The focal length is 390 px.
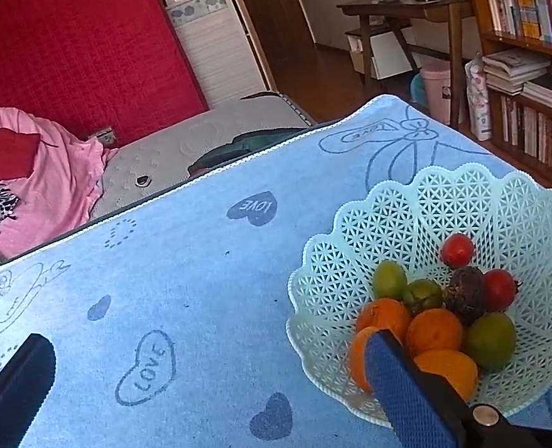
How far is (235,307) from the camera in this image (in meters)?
0.347

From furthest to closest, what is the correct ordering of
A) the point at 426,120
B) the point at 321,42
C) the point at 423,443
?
the point at 321,42, the point at 426,120, the point at 423,443

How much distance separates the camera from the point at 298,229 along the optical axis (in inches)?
16.06

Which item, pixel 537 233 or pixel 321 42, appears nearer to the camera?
pixel 537 233

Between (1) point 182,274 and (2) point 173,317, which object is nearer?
(2) point 173,317

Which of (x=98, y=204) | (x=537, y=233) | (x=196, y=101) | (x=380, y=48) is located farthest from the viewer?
(x=196, y=101)

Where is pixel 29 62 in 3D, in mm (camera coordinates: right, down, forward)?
(-2010, -1393, 2561)

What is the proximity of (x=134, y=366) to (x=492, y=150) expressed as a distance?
1.937m

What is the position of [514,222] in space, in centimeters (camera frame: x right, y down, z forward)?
(19.0, -0.1, 26.4)

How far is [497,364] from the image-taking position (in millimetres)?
200

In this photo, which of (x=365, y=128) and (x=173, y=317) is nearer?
(x=173, y=317)

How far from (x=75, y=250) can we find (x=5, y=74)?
3.147 metres

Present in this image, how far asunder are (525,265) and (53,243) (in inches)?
26.10

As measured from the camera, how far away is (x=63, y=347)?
353 mm

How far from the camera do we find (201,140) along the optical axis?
1868 millimetres

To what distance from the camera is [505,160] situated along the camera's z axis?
5.350 ft

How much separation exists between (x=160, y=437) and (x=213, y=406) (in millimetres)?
48

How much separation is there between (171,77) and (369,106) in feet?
8.640

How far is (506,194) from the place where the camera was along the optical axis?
0.269 meters

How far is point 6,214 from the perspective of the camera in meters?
1.127

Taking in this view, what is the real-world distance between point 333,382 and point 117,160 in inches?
84.74

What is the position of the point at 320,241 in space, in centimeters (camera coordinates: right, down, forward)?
(3.5, 1.4, 30.5)

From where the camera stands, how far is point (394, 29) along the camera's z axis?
2.528 m
